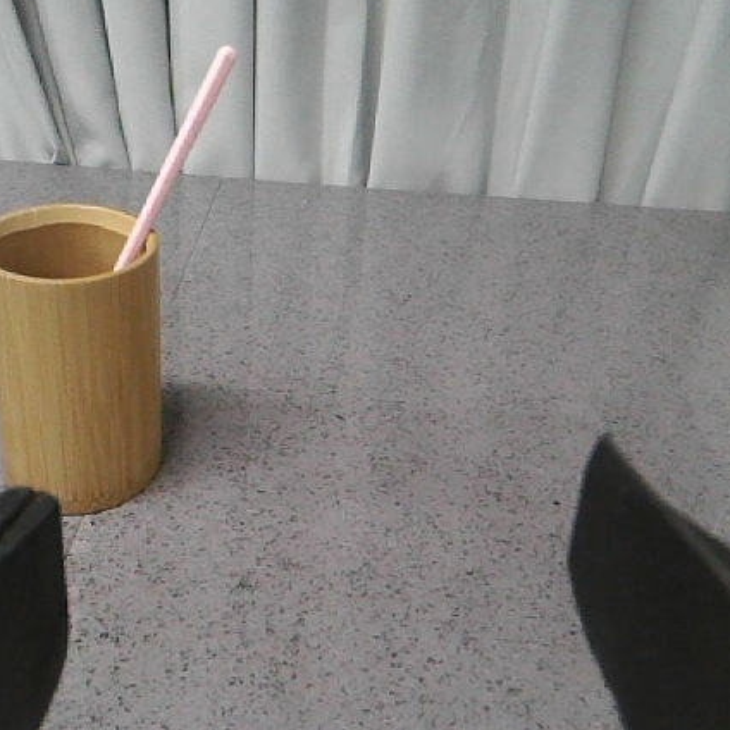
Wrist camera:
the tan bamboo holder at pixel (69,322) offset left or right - 10.2 centimeters to the left
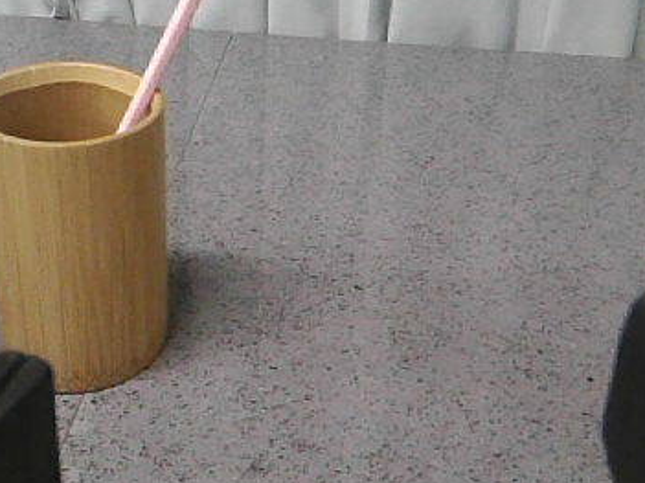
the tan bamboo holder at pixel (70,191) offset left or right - 10.1 centimeters to the left
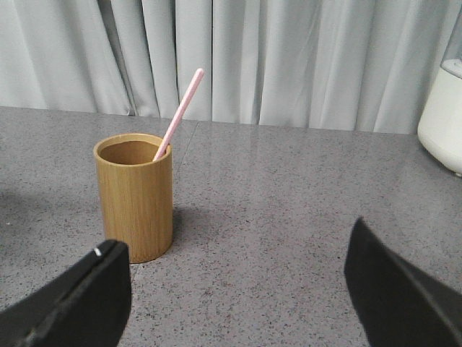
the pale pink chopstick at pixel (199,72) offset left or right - 3.6 centimeters to the left
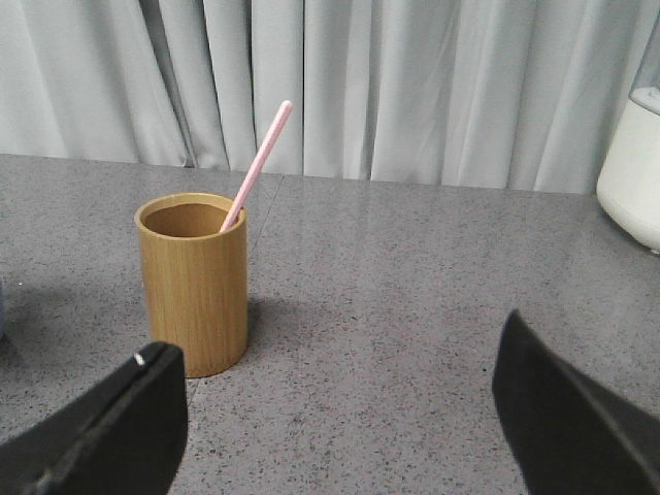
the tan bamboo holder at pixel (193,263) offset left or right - 10.1 centimeters to the left
